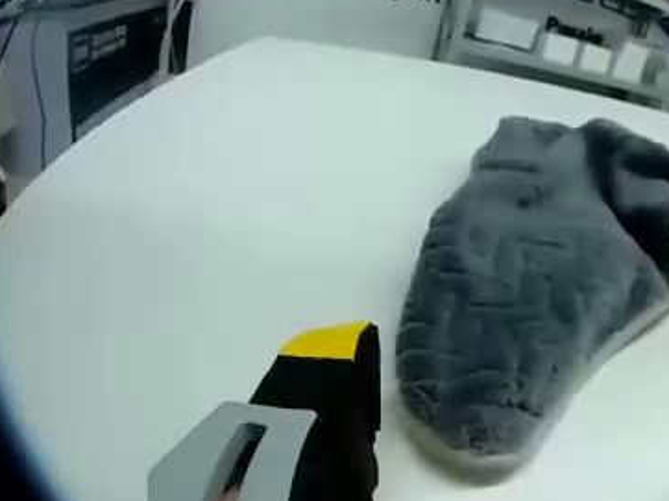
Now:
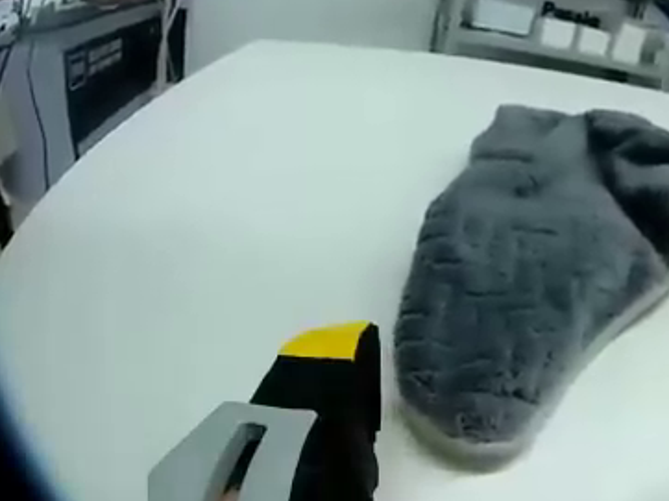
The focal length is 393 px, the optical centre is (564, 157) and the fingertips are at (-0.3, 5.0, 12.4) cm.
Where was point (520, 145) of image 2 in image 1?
[523, 156]
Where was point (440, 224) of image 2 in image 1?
[446, 233]
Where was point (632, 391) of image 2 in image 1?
[633, 406]
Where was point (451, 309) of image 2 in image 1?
[456, 319]
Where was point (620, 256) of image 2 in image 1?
[624, 271]
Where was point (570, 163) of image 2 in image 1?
[571, 175]
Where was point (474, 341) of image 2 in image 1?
[479, 352]
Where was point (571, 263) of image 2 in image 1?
[577, 277]
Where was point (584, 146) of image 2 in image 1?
[585, 159]
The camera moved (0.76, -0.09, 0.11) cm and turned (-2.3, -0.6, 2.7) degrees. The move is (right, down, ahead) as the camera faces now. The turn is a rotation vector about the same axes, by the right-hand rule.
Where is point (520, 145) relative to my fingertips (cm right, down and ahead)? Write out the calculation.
In image 1: (523, 156)
Lens distortion: small
Without the rotation = (523, 156) rotated by (2.3, 0.6, -2.7) degrees = (527, 142)
Parallax in x = 527 - 520 = 7 px, too small to triangulate
Depth ≈ 31.1 cm
Right of the camera = (x - centre x) · depth / focal length = (520 - 564) · 31.1 / 393 = -3.5 cm
Down from the camera = (y - centre y) · depth / focal length = (145 - 157) · 31.1 / 393 = -0.9 cm
From the fingertips = (right, down, depth) - fingertips = (-3.5, -0.9, 31.1) - (-0.3, 5.0, 12.4) = (-3.2, -5.9, 18.7) cm
Is that point where the fingertips would close? no
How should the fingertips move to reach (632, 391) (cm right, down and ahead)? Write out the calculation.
In image 1: (633, 406)
Lens distortion: too large to triangulate
Depth ≈ 16.2 cm
Right of the camera ≈ 3.3 cm
Down from the camera ≈ 11.2 cm
From the fingertips = (right, down, depth) - fingertips = (3.3, 11.2, 16.2) - (-0.3, 5.0, 12.4) = (3.6, 6.2, 3.8) cm
Is that point where the fingertips would close? no
